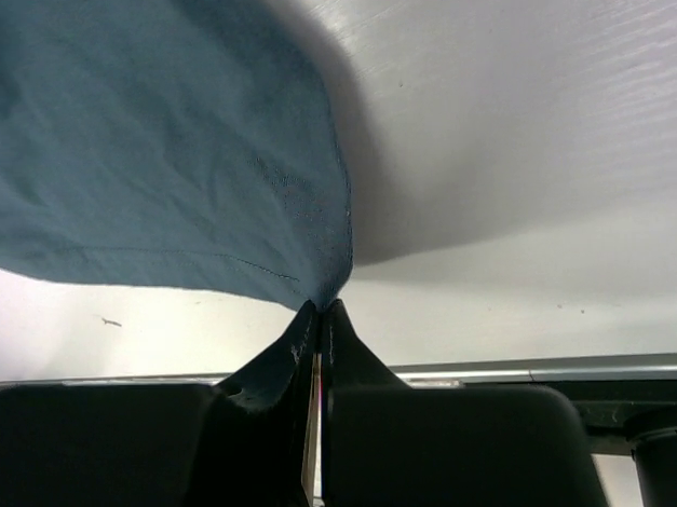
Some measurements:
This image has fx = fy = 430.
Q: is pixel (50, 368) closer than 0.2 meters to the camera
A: nope
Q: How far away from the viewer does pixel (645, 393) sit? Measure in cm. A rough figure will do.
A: around 18 centimeters
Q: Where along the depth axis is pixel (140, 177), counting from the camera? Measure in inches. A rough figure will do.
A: around 6 inches
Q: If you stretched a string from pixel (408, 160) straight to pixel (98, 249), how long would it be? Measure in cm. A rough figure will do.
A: around 14 centimeters
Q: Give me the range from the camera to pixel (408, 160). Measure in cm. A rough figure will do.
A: around 12 centimeters
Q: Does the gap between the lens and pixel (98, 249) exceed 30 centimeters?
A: nope
